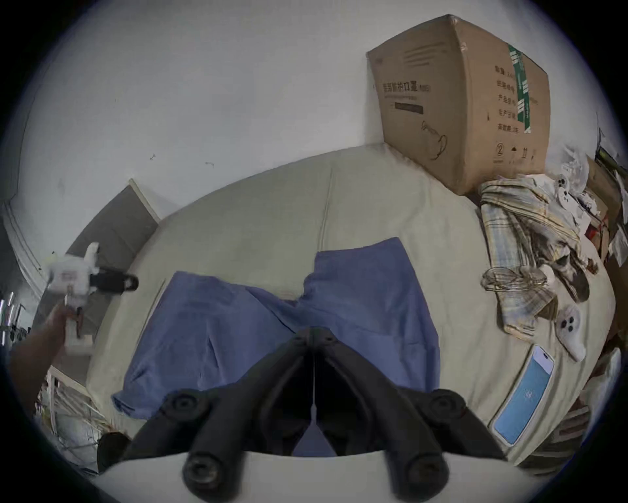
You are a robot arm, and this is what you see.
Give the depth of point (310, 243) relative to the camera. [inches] about 15.7 inches
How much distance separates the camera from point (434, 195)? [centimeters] about 41.2 centimeters
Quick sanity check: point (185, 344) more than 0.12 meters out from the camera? yes
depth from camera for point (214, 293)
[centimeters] about 36.2 centimeters
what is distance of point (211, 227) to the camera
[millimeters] about 603 millimeters
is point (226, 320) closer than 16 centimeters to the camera no
